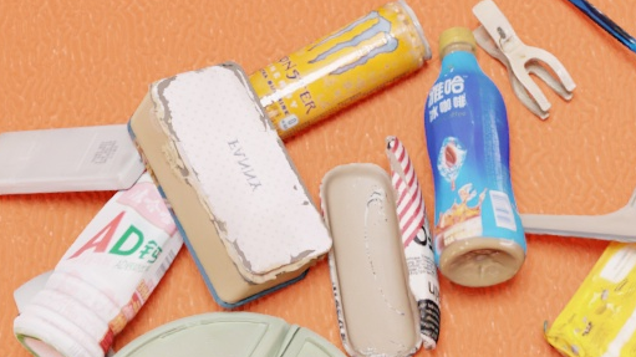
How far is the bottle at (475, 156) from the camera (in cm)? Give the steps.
Endpoints: (449, 29), (487, 287)
True span ≈ 19.6 cm
Apparent span = √((487 − 449)² + (287 − 29)²) = 261 px
Focal length ≈ 1140 px
Depth = focal length × true span ÷ apparent span = 1140 × 19.6 ÷ 261 = 85.6 cm
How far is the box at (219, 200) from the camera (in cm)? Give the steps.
Endpoints: (175, 75), (283, 287)
True span ≈ 17.7 cm
Apparent span = √((283 − 175)² + (287 − 75)²) = 238 px
Depth = focal length × true span ÷ apparent span = 1140 × 17.7 ÷ 238 = 84.8 cm
